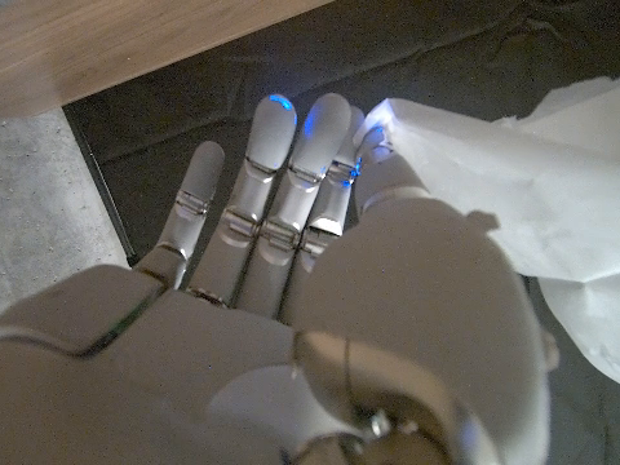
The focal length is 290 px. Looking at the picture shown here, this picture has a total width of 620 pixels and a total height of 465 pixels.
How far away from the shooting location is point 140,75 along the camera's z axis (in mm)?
497

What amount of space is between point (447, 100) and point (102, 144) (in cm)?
64.1

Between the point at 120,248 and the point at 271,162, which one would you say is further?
the point at 120,248

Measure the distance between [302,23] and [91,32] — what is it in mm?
271

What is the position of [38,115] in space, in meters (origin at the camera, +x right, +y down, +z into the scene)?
(-0.550, -0.219, 0.529)

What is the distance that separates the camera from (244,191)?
114 millimetres

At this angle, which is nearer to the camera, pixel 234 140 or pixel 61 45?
pixel 61 45

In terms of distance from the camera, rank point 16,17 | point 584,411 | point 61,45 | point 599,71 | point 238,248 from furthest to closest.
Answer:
point 584,411, point 599,71, point 61,45, point 16,17, point 238,248

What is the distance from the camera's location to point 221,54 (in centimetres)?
45.7

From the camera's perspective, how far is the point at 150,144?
0.541 m

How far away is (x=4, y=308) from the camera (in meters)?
0.465

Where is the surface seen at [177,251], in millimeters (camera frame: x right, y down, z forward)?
(-56, 7, 115)

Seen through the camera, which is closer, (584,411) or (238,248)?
(238,248)

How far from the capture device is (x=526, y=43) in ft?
1.291

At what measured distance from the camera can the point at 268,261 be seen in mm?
115

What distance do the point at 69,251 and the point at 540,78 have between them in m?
0.870

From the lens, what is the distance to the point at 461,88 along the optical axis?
1.354 feet

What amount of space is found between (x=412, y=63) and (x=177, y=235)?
16.27 inches

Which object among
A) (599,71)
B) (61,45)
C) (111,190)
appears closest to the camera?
(61,45)

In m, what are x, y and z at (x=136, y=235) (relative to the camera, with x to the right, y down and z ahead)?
(-0.406, 0.007, 0.627)

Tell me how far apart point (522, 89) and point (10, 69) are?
64.5 cm

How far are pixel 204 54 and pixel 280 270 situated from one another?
1.558 ft

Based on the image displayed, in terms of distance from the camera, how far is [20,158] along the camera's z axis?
20.14 inches
